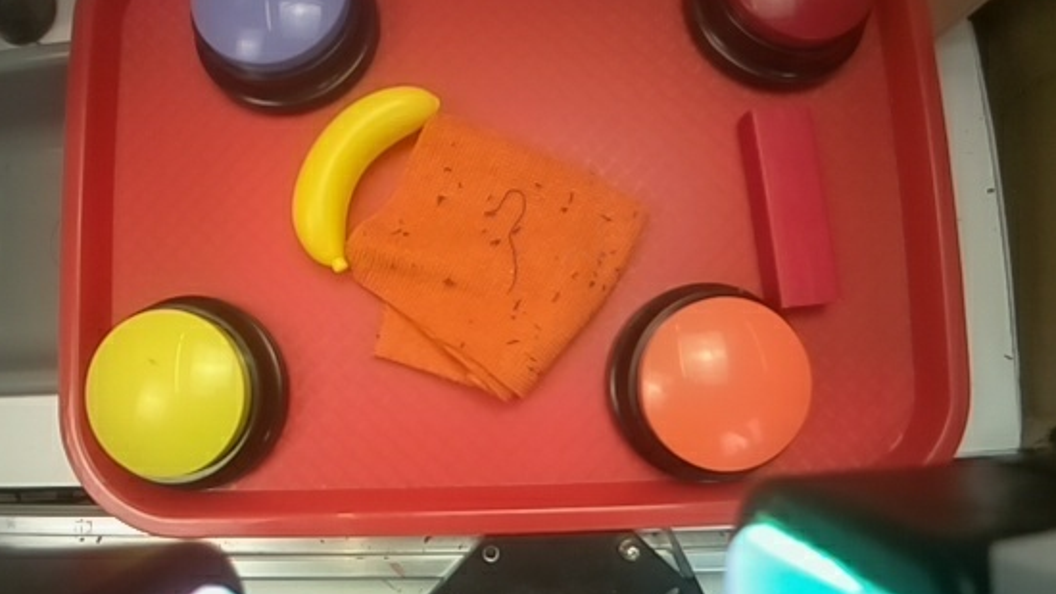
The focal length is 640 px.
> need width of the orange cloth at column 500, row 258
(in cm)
Somewhere near 11.0 cm.
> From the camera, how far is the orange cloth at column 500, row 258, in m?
The orange cloth at column 500, row 258 sits about 0.274 m away.
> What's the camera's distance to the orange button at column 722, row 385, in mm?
258 mm, roughly.
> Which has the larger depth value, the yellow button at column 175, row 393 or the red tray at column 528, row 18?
The red tray is the farther one.
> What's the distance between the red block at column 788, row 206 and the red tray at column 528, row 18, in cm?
Around 15.2 cm, point to point.
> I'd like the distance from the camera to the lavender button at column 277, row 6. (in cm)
It's about 26.6 cm away.
